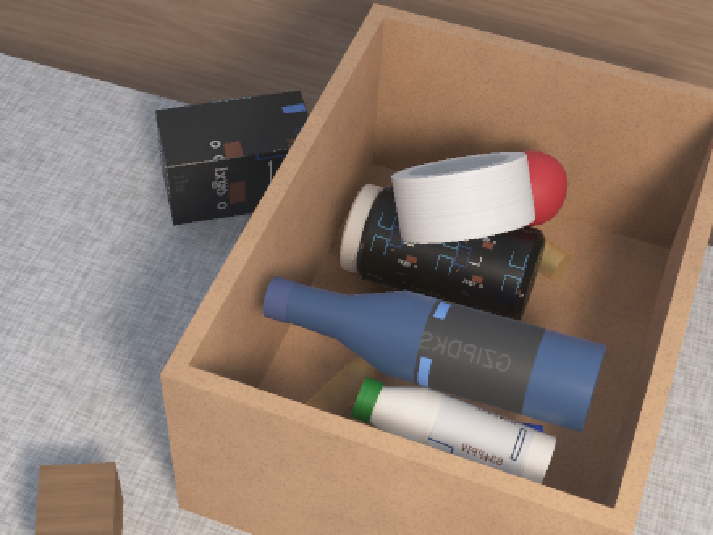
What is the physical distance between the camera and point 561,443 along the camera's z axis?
37.10 inches

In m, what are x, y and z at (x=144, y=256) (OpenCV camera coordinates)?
(-0.182, -0.010, 1.049)

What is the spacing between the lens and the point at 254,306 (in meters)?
0.881

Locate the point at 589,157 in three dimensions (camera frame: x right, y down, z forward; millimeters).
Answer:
(193, -91, 1033)

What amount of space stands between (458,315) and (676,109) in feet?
0.920

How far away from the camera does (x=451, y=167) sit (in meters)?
0.958

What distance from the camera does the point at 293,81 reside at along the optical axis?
1.380 m

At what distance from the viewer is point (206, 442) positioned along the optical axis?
0.807 m

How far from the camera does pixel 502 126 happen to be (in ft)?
3.419

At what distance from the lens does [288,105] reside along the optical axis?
107.1 centimetres

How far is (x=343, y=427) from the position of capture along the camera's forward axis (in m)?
0.746

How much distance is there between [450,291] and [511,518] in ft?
0.895

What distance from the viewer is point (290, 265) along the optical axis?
0.946m

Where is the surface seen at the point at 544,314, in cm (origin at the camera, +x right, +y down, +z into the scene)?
(15.5, 3.9, 102.3)

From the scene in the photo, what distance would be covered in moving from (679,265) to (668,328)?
0.211 ft
